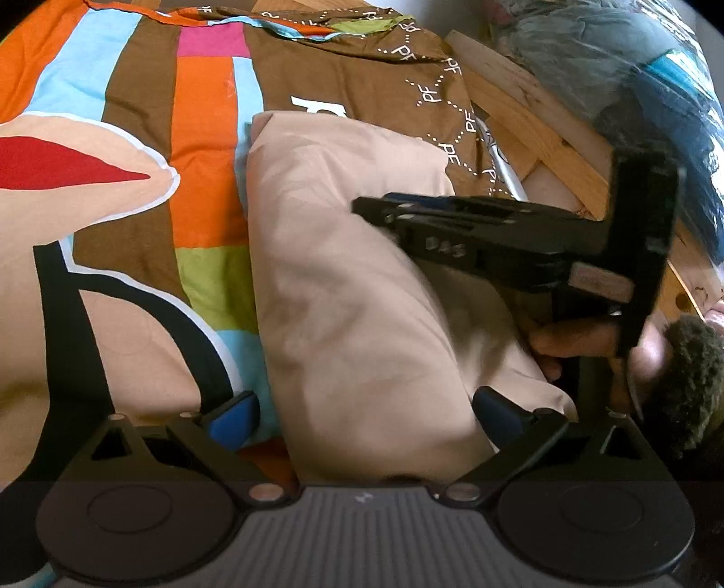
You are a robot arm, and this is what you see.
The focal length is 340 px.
Of the two, the spot at x=469, y=225 and the patterned bedspread seen at x=203, y=135, which one is farther back?
Answer:
The patterned bedspread seen at x=203, y=135
Say whether the spot at x=124, y=307 is located less than 20 cm from the camera that shot this.
Answer:
Yes
How far away from the viewer does the spot at x=240, y=479 sit (centimeters)?
Answer:
6.2 cm
How far does the spot at x=523, y=83 lie from the point of view of this shot (centimeters)?
Answer:
43.8 cm
closer one? the spot at x=521, y=100 / the spot at x=195, y=280
Answer:
The spot at x=195, y=280
